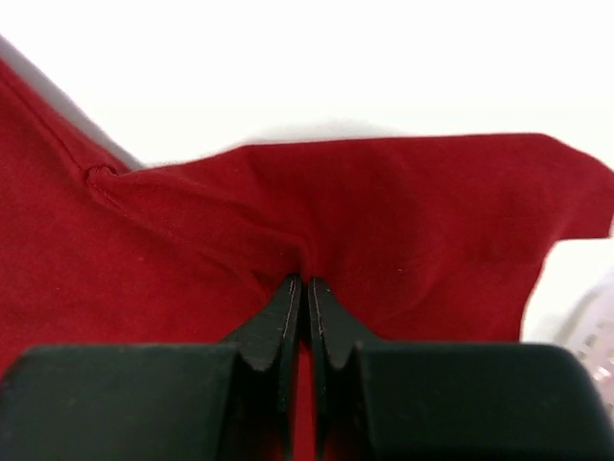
Input: The dark red shirt at (403, 231) — depth in centimeters?
Output: 15.5 centimeters
Input: Say whether pixel (397, 177) is located less than 9 centimeters from the camera that shot this. Reply YES or NO.
Output: NO
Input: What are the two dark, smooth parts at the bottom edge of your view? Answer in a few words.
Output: The gripper's fingers
Input: Estimate how far the dark red shirt at (403, 231) lies from pixel (526, 256) in the physical scene. (Unit: centimeters)
Output: 6.6 centimeters
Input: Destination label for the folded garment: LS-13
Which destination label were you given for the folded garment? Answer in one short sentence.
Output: The destination label for the folded garment is LS-13.
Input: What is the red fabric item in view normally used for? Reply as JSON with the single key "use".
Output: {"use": "wearing as clothing"}
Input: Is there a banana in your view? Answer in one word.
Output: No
